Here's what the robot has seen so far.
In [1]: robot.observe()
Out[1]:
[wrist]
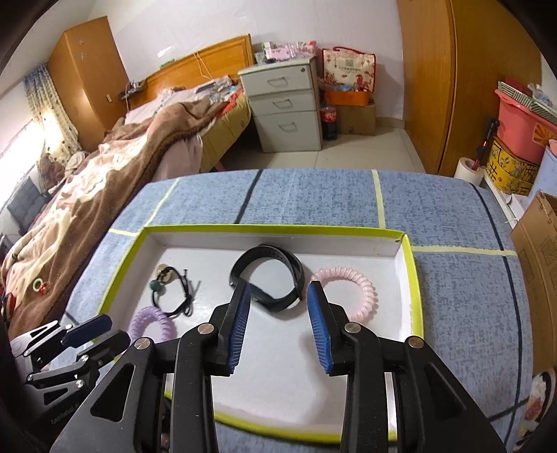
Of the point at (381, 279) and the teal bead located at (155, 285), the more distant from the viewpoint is the teal bead located at (155, 285).
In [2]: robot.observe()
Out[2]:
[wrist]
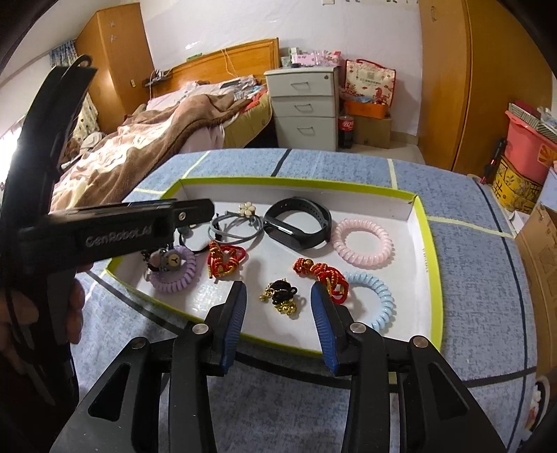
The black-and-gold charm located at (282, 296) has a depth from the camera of 14 cm.
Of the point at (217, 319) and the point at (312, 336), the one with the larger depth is the point at (312, 336).
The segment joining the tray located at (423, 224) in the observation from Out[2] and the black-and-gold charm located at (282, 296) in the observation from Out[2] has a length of 13 cm.
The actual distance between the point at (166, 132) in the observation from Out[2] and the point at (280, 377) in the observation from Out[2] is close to 90 cm.
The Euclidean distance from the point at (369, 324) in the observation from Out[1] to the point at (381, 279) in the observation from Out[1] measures 4 cm.
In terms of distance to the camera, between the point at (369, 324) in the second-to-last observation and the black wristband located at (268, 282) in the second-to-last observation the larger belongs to the black wristband located at (268, 282) in the second-to-last observation.
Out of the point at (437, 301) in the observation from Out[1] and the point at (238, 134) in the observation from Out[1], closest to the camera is the point at (437, 301) in the observation from Out[1].
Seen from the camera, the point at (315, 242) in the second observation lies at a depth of 18 cm.
